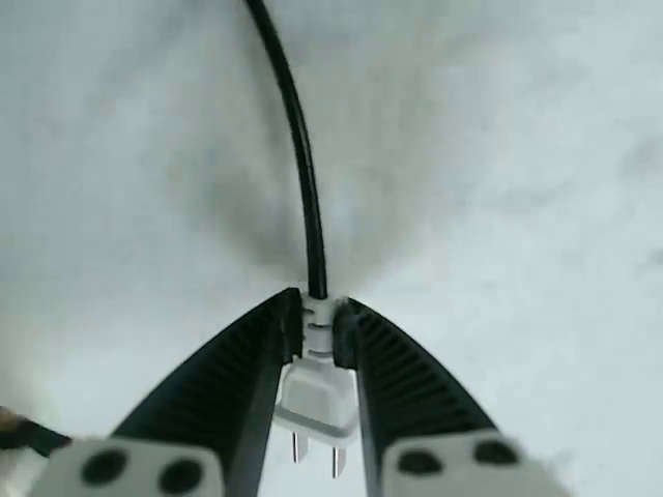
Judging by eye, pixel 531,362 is 14.8 centimeters from the camera.
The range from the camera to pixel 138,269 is 13.4 centimeters.
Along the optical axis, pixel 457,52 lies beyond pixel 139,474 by 3.5 centimeters.
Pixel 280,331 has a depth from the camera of 11.7 centimeters.
